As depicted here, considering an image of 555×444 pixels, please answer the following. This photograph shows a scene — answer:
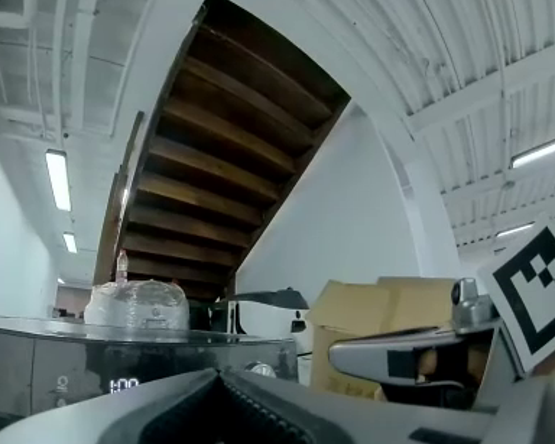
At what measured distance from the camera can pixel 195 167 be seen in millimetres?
1445

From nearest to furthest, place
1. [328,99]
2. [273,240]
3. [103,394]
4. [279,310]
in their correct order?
[103,394], [279,310], [328,99], [273,240]

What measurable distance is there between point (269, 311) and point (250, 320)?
131 mm

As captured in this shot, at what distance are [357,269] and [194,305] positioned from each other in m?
1.389

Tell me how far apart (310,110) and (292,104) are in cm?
14.9

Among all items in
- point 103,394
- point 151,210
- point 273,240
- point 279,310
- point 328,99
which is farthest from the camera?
point 273,240

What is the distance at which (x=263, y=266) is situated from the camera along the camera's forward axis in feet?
6.761

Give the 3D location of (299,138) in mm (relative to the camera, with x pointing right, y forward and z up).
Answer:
(190, 1762, 658)

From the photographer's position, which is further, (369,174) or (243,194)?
(243,194)

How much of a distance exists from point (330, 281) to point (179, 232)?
123.1 centimetres

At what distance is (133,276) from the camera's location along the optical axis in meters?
1.686

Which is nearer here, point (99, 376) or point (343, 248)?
point (99, 376)

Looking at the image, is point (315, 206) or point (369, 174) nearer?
point (369, 174)

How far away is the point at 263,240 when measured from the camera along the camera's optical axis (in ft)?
7.073

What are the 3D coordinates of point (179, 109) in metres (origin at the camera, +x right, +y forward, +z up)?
(-0.563, 1.236, 0.732)

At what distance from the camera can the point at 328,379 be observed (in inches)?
28.43

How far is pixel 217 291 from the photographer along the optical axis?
2339 millimetres

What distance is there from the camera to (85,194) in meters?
2.206

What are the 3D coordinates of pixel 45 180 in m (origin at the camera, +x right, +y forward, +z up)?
(-2.786, 1.776, 0.704)

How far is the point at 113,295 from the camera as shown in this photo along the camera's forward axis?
2.602 feet

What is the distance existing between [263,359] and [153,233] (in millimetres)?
1735

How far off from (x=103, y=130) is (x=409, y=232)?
2.358 metres

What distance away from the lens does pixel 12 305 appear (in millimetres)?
1246
